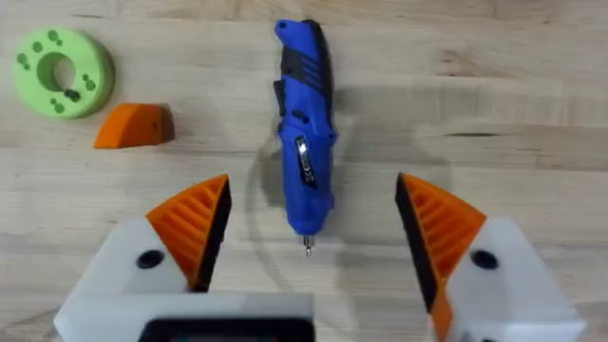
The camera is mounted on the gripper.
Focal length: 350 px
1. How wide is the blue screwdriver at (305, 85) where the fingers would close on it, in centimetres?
About 5.2 cm
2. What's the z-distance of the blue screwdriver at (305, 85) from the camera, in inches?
About 12.4 in
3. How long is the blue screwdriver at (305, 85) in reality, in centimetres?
About 20.1 cm
